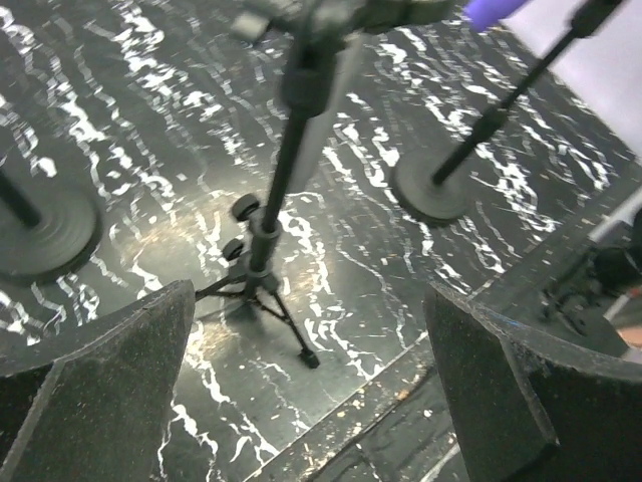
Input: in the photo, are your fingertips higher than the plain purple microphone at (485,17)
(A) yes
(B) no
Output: (B) no
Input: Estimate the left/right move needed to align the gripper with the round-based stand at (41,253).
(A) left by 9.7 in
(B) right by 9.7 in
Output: (A) left by 9.7 in
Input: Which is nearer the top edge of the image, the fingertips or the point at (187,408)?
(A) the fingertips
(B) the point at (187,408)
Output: (A) the fingertips
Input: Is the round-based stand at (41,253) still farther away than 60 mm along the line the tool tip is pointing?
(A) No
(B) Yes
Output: (B) Yes
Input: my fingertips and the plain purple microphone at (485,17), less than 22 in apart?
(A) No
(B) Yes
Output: (B) Yes
